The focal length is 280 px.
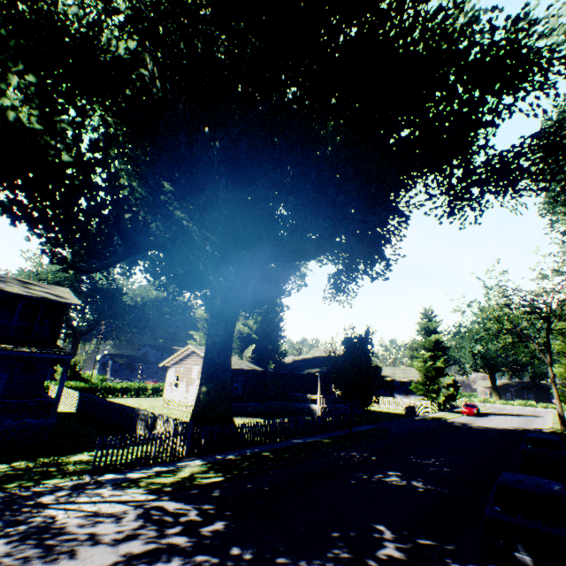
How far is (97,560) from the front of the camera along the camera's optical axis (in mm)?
6016

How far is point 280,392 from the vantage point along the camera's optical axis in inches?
1323

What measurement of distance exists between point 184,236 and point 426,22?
53.5 feet

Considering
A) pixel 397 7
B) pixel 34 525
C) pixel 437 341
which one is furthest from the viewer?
pixel 437 341

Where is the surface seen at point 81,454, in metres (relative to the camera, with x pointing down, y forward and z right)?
(7.94, 13.13, -9.34)

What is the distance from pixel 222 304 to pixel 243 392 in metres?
15.6

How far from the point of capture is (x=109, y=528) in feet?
23.7

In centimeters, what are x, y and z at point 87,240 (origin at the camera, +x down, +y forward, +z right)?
(-197, 1327, -919)

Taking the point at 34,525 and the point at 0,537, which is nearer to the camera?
the point at 0,537

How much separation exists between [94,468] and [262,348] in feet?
77.5

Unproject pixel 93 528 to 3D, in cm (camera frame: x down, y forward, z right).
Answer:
(622, 717, -481)

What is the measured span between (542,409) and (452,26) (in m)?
72.2

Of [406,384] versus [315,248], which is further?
[406,384]

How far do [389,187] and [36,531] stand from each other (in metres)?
23.4

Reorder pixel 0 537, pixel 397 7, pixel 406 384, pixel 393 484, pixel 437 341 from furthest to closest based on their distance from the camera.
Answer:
1. pixel 406 384
2. pixel 437 341
3. pixel 397 7
4. pixel 393 484
5. pixel 0 537

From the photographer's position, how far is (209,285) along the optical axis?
13.0 meters

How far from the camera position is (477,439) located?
21.7 metres

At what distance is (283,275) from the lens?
22641mm

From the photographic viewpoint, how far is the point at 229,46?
46.0 ft

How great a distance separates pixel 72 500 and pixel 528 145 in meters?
26.0

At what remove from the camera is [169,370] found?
3409 cm

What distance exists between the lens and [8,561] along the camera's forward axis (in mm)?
5836

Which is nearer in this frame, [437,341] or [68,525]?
[68,525]
